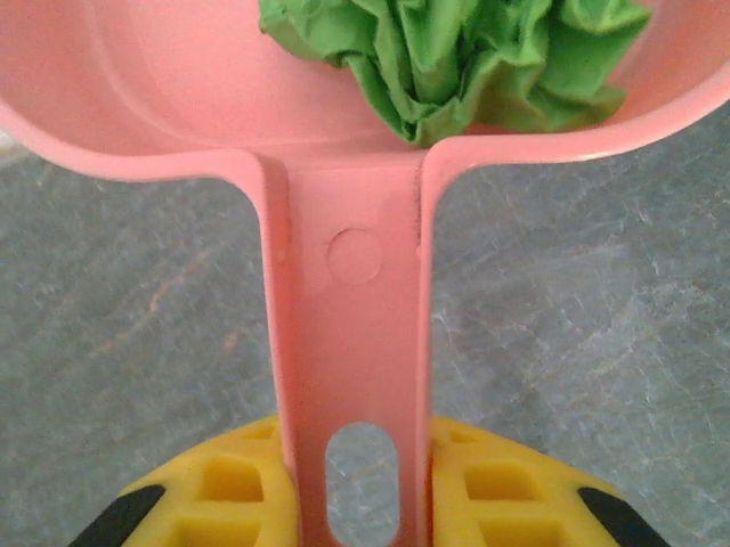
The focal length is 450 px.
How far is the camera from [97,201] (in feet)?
1.835

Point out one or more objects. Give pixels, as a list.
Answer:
- crumpled green paper scrap (455, 58)

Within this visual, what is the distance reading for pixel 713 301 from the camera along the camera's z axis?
0.326m

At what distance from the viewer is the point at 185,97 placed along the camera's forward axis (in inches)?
3.91

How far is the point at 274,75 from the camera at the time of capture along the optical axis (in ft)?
0.330

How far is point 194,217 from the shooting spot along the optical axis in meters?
0.502

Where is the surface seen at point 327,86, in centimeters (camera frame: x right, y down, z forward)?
(-1.0, -4.2, 10.1)

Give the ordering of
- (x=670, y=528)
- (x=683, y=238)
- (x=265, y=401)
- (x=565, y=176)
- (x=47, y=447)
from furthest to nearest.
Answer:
(x=47, y=447) > (x=265, y=401) > (x=565, y=176) > (x=683, y=238) > (x=670, y=528)

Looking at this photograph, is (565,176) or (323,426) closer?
(323,426)

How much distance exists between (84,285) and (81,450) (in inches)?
7.37

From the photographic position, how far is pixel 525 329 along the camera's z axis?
1.190 ft

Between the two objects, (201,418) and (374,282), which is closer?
(374,282)

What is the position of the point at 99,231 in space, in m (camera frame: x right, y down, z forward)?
(-0.332, -0.047, 0.544)

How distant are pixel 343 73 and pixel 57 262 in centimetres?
59.6

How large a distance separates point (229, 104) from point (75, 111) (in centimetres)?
3.0

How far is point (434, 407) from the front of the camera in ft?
1.216

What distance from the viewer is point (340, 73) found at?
0.101 meters

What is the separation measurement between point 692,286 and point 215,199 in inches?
18.03
